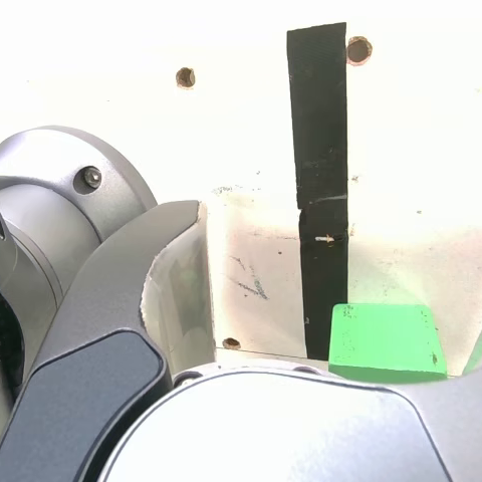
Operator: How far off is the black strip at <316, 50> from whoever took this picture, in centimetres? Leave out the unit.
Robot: 13.6
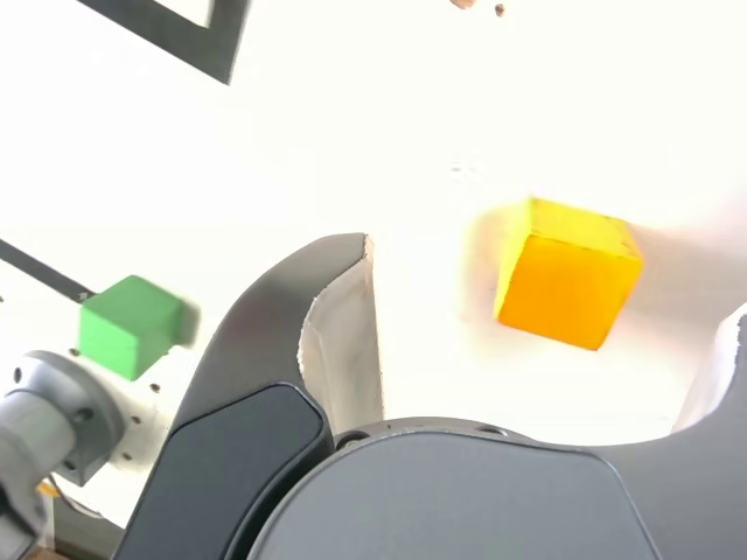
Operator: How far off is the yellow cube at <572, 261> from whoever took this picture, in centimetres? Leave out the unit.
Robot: 15.4
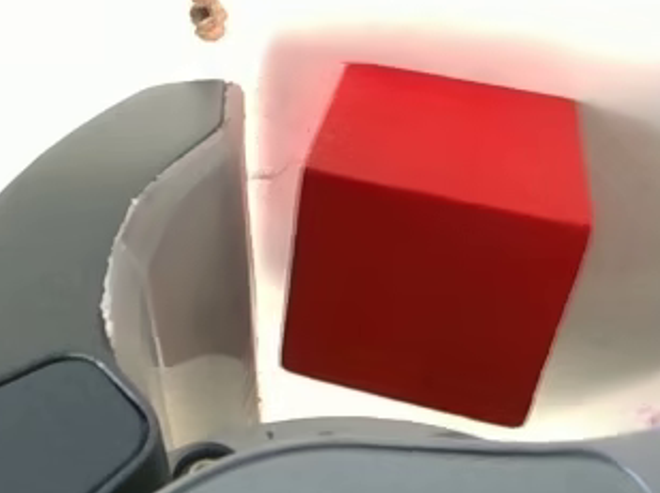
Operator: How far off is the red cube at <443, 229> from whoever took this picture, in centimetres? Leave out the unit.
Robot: 11.7
